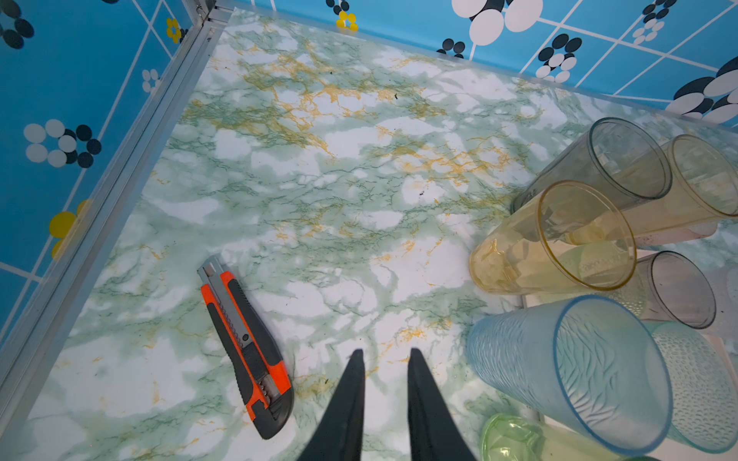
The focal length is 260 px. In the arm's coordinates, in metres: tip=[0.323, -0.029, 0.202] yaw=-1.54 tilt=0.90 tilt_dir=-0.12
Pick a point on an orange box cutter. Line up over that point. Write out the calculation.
Orange box cutter: at (247, 347)
Going straight down, the gripper lands at: (349, 347)
Offset right in the picture ≈ -0.094 m
Offset up in the picture ≈ 0.002 m
Picture right, in the arm's axes = (cos(yaw), sin(yaw)) = (cos(-1.54), sin(-1.54)) = (0.031, -1.000)
Picture up, in the arm's axes = (-sin(yaw), cos(yaw)) = (1.000, 0.031)
Move = offset right × picture right + offset up × picture up = -0.094 × (0.031, -1.000) + 0.002 × (1.000, 0.031) = (-0.001, 0.094) m
Goal = tip + move = (0.323, -0.029) + (-0.001, 0.094) = (0.322, 0.065) m
Length of the move = √((-0.001)² + 0.094²) = 0.094 m
Lined up already (within 0.02 m)? 0.094 ≥ 0.02, so no
